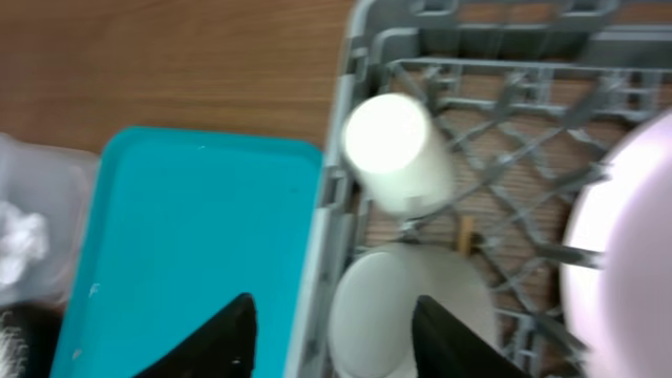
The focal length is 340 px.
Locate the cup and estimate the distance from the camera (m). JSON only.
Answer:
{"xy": [394, 147], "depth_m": 0.215}

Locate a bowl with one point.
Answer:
(404,314)

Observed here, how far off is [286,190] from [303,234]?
1.92 inches

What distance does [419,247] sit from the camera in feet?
0.77

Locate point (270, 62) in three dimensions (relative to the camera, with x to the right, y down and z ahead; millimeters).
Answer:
(-70, -139, 379)

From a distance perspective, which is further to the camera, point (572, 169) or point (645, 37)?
point (572, 169)

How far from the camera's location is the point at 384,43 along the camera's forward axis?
0.924 feet

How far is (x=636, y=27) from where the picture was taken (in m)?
0.22

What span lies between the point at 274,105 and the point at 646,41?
30.9 centimetres

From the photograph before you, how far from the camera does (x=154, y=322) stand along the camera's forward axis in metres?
0.37

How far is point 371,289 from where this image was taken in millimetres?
227

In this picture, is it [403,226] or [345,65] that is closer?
[345,65]

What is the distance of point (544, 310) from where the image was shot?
26.3 cm

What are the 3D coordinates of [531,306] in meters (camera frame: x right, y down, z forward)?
(0.153, 0.092, 0.261)

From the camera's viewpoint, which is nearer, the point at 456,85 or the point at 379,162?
the point at 379,162

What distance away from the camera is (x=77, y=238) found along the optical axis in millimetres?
417

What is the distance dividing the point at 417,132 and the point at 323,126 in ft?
0.50

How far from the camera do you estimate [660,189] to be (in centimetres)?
19.9

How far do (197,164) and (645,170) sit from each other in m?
0.39
